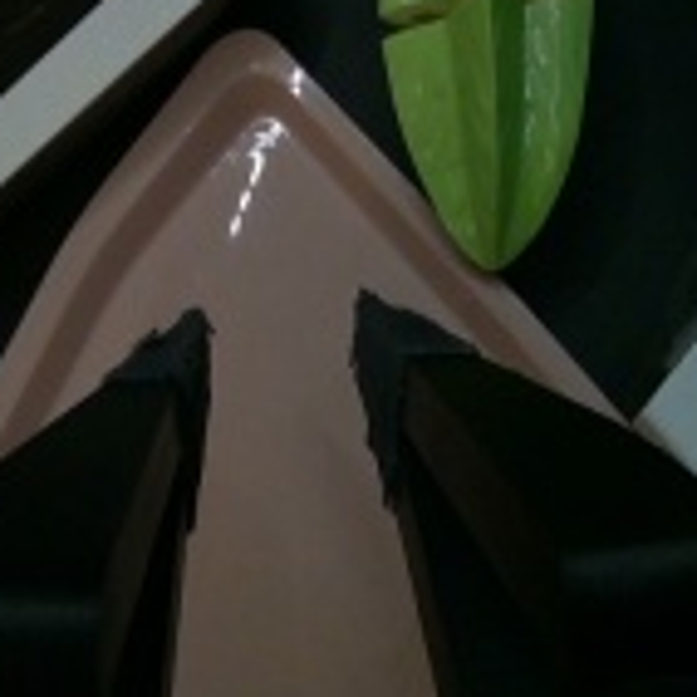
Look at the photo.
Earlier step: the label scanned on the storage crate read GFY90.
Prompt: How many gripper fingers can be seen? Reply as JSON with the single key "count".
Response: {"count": 2}

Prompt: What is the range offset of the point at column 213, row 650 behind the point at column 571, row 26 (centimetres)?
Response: 3.3 cm

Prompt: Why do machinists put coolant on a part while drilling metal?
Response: Coolant carries away heat and reduces friction, so the drill bit stays sharp longer.

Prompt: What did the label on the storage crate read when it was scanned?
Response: GFY90

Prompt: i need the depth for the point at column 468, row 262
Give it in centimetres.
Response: 20.1 cm

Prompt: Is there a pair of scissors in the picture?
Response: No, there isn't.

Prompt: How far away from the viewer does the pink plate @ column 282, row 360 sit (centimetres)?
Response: 21.9 cm

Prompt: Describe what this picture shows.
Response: Two dark gripper fingers are over a shiny pink dish with a raised rim, and a glossy green ridged object is near its edge against a dark background.

